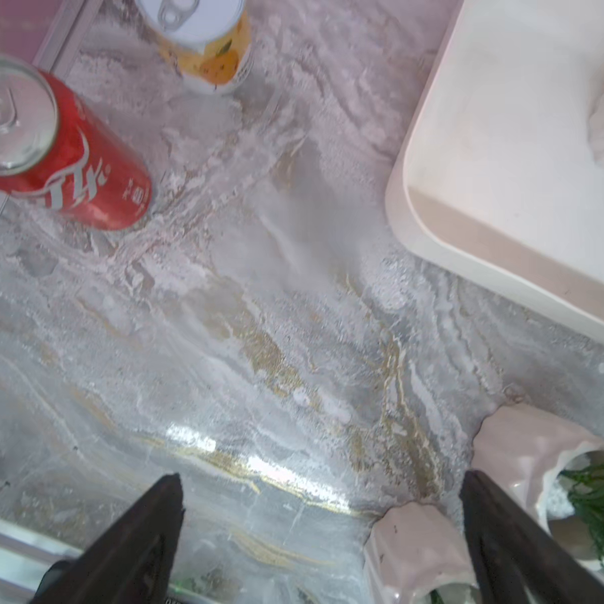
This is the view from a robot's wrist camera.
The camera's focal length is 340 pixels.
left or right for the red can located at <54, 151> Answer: left
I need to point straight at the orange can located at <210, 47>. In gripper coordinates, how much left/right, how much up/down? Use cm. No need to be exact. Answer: 8 cm to the left and 13 cm up
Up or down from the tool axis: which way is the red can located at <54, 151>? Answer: up
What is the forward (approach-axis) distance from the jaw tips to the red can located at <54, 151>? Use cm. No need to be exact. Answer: 12 cm
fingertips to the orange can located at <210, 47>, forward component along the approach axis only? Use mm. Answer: 220 mm
